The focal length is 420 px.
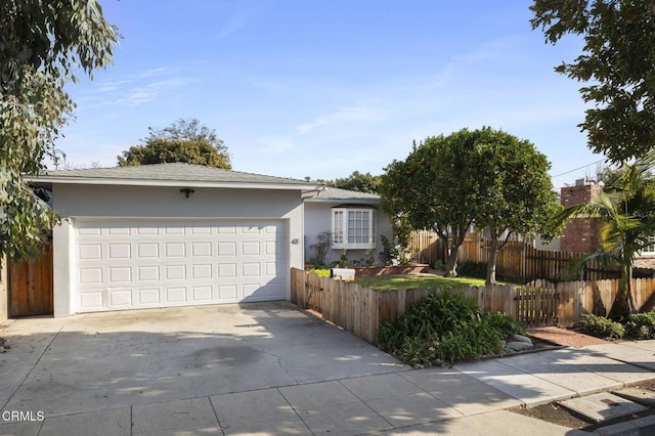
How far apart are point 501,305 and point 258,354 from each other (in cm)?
473

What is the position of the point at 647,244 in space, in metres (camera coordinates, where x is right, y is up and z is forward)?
(6.54, -0.53, 8.64)

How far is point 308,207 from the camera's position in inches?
690

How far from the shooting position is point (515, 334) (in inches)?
302

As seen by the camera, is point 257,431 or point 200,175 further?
point 200,175

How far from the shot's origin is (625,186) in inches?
340

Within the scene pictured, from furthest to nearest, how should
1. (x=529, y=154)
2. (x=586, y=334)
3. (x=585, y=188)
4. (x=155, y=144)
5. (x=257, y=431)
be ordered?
1. (x=155, y=144)
2. (x=585, y=188)
3. (x=529, y=154)
4. (x=586, y=334)
5. (x=257, y=431)

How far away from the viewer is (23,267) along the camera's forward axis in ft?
31.8

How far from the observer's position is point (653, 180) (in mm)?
8680

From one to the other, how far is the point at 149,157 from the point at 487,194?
25955 mm

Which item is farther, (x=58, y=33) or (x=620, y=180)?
(x=620, y=180)

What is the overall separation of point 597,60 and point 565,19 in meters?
0.74

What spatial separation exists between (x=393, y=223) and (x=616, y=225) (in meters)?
10.4

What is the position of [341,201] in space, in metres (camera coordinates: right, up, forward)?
(0.57, 0.70, 17.45)

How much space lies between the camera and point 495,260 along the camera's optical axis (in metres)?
15.7

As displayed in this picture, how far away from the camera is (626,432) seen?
4445 mm

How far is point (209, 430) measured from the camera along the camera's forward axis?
4.27 m

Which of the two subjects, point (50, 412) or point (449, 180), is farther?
point (449, 180)

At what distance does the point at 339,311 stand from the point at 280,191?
14.0 ft

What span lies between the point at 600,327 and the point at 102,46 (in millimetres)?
9602

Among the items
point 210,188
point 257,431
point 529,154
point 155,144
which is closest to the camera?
point 257,431

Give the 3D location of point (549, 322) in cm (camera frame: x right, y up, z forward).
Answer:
(456, -216, 870)

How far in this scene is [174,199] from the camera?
10.8 meters
